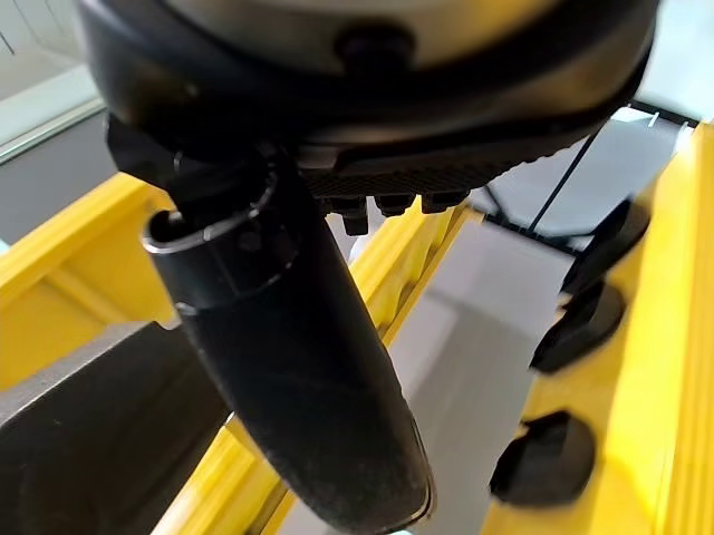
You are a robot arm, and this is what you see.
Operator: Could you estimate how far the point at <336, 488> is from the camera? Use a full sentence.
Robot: The point at <336, 488> has a depth from the camera of 3.4 in.
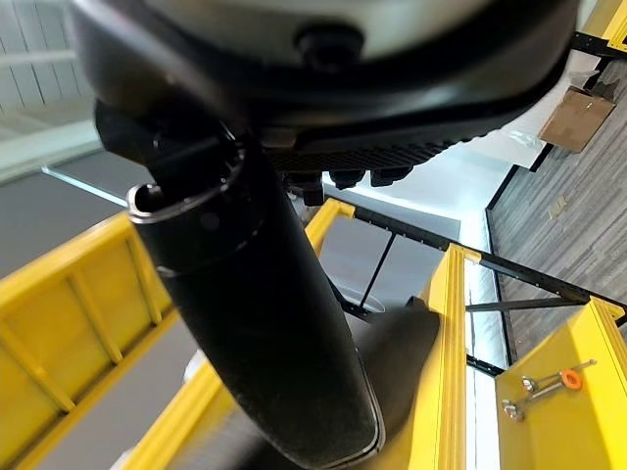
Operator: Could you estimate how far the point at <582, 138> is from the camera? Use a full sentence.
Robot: The point at <582, 138> has a depth from the camera of 53.4 in.
